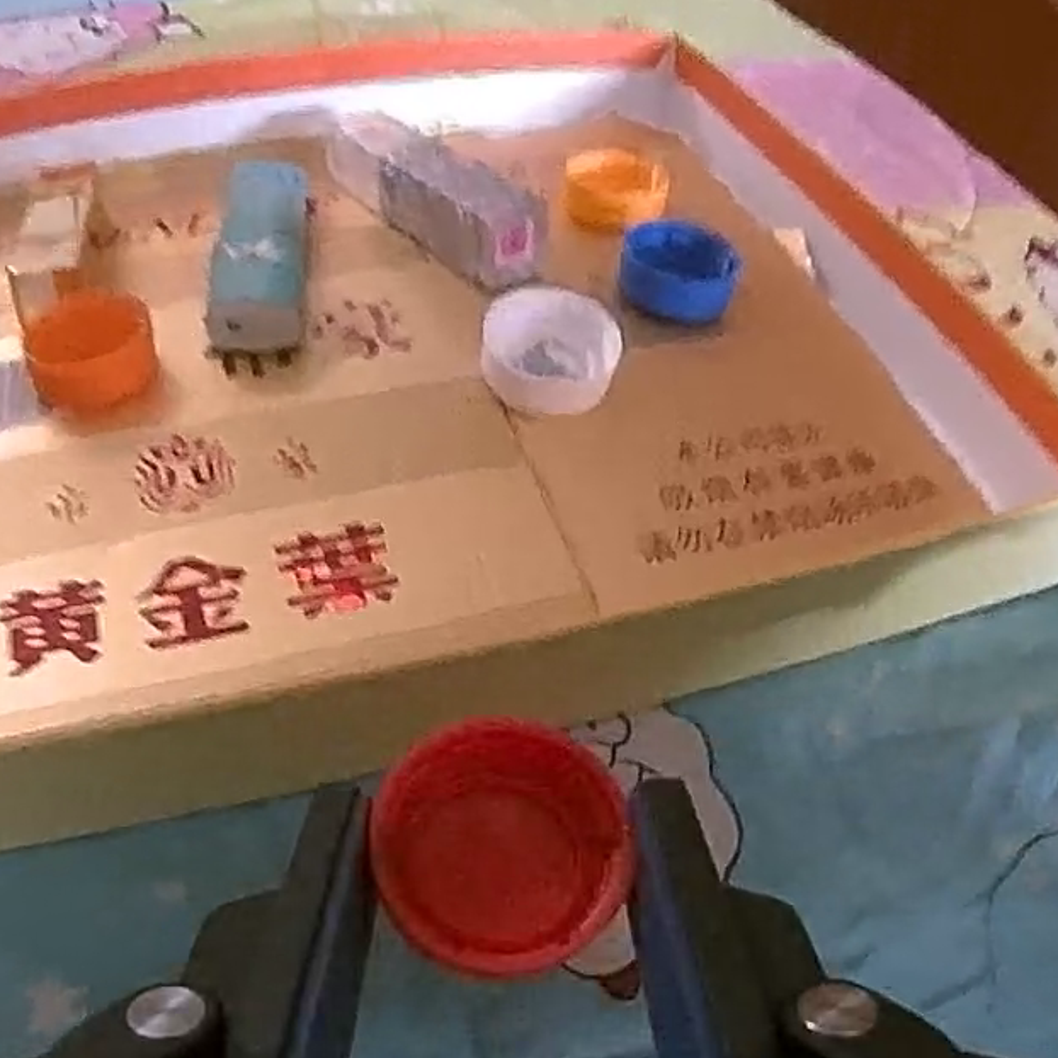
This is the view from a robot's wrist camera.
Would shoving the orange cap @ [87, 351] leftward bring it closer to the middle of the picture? no
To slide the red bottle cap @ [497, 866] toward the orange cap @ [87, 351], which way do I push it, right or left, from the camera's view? left
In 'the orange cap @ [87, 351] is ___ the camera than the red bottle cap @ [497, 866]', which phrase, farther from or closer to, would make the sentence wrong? closer to
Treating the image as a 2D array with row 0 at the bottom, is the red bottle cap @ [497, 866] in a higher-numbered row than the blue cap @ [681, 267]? no
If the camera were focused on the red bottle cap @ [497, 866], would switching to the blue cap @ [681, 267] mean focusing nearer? no
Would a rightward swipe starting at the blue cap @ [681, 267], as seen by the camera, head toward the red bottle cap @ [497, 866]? no
